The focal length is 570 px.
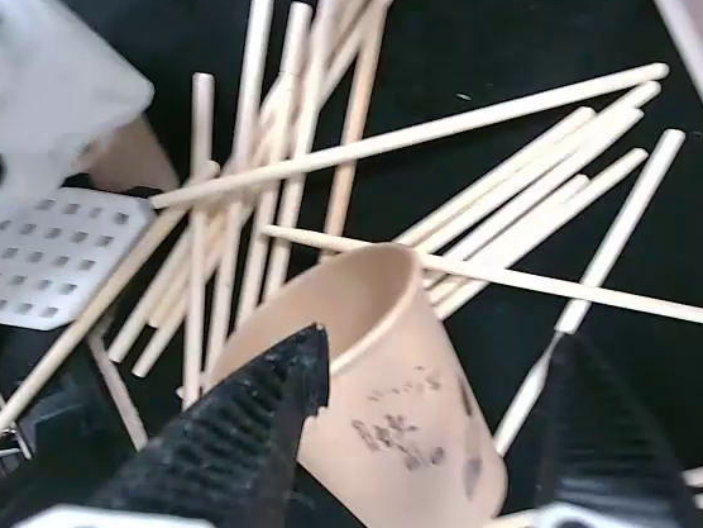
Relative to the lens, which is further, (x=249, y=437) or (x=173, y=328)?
(x=173, y=328)

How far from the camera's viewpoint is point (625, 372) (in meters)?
0.226

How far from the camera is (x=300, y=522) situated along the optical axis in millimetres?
234

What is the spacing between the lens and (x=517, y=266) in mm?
222

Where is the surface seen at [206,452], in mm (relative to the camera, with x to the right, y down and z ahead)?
(-23, 30, 94)

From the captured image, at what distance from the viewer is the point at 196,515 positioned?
0.268 feet

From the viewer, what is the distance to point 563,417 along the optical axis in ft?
0.318

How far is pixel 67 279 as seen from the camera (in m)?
0.204

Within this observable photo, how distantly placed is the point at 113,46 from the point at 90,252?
0.077m

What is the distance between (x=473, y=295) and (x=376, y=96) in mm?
85

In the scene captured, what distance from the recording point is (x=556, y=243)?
8.66 inches

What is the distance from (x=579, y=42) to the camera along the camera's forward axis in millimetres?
211

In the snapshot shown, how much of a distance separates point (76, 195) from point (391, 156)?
0.370 ft

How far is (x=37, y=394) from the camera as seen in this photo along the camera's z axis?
0.223 metres

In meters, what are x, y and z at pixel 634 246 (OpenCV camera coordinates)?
(0.109, -0.007, 0.220)

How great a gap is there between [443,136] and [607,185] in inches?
2.55

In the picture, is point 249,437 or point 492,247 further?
point 492,247

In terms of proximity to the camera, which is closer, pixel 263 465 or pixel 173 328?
pixel 263 465

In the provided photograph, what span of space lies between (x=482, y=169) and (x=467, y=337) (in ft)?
0.215

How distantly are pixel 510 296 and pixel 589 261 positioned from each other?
33 mm

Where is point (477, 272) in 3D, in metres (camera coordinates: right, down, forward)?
(0.048, 0.003, 0.219)
